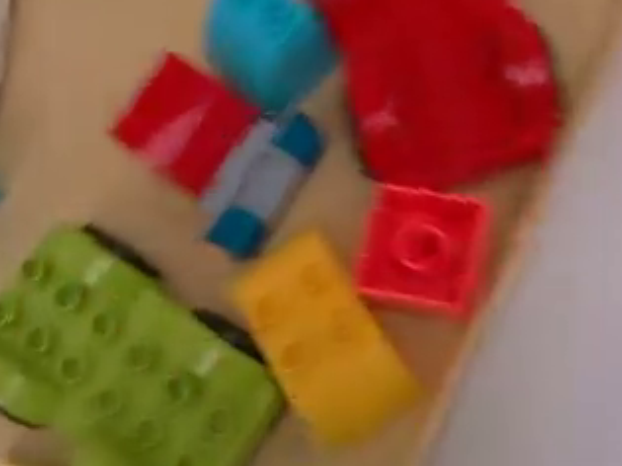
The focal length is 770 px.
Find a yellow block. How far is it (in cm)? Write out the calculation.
Location: (322, 336)
Endpoints: (266, 255), (376, 430)
Apparent size = √((376 - 266)² + (430 - 255)²) = 207 px
Physical size ≈ 6.0 cm
Distance from the camera = focal length · physical size / apparent size = 770 · 6.0 / 207 = 22.3 cm
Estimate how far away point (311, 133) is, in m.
0.234
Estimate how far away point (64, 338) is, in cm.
23.1
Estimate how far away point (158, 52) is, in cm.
26.7
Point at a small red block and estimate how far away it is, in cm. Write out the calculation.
Location: (425, 249)
Endpoints: (365, 239), (487, 261)
Apparent size = √((487 - 365)² + (261 - 239)²) = 124 px
Physical size ≈ 3.4 cm
Distance from the camera = focal length · physical size / apparent size = 770 · 3.4 / 124 = 21.1 cm
